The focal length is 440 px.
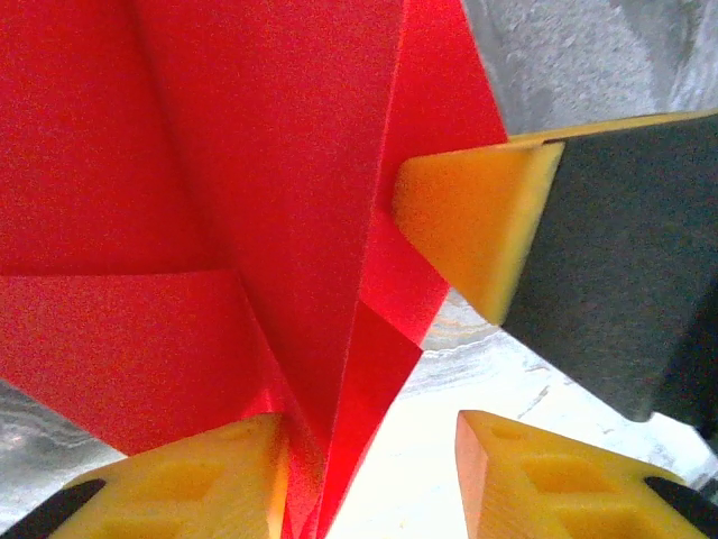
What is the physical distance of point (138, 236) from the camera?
0.085 m

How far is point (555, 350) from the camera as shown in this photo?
0.272 ft

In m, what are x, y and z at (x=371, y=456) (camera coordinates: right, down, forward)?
(0.002, 0.061, 0.143)

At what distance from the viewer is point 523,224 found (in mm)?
77

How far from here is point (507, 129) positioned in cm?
14.0

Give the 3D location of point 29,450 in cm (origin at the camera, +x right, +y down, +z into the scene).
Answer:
(-6.6, 3.6, 8.6)

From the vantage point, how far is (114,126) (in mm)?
79

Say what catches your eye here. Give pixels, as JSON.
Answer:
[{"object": "folded layers", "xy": [226, 202]}]

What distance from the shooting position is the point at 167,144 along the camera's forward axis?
0.084 m

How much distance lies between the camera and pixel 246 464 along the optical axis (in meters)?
0.068

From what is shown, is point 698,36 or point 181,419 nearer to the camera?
point 181,419

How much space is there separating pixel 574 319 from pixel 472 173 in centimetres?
3.3

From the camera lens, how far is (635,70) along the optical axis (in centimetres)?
17.2

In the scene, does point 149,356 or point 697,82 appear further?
point 697,82

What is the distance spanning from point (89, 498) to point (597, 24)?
0.626ft

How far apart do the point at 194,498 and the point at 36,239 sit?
0.052 metres
